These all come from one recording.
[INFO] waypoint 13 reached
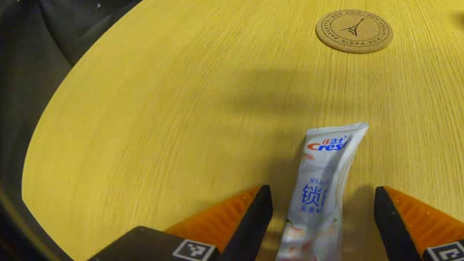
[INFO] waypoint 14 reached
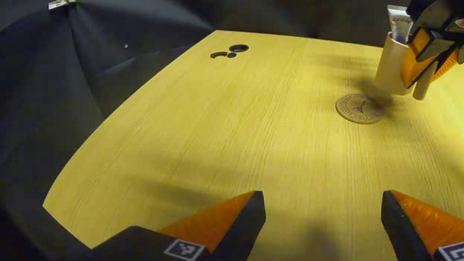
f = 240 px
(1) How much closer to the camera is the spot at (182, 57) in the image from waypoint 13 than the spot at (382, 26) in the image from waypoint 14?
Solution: 23 cm
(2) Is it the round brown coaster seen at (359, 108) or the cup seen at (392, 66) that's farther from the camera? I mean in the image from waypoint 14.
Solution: the round brown coaster
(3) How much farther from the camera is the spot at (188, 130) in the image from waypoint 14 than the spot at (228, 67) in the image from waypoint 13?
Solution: 14 cm
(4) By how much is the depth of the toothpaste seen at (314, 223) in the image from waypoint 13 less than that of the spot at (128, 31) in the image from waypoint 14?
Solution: 50 cm
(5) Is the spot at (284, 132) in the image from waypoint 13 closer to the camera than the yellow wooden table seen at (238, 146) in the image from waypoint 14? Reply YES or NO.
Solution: YES
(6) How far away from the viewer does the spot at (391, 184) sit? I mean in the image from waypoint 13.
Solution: approx. 13 cm
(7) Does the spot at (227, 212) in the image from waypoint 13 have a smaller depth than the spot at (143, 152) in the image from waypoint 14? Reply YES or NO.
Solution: YES
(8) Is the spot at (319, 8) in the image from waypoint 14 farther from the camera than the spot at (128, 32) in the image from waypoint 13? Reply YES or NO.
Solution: YES
